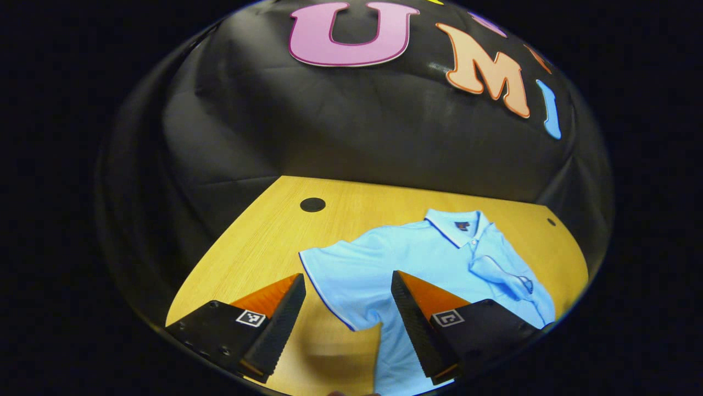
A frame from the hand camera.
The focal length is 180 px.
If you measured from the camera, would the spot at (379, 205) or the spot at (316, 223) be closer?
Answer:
spot at (316, 223)
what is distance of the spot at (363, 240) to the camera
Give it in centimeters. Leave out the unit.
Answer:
27.5
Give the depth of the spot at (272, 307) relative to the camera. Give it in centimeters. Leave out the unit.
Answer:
8.3
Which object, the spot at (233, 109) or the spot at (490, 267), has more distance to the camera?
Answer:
spot at (233, 109)
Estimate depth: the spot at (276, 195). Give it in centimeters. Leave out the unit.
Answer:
37.7
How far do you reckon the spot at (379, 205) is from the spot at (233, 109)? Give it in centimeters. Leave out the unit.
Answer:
46.6
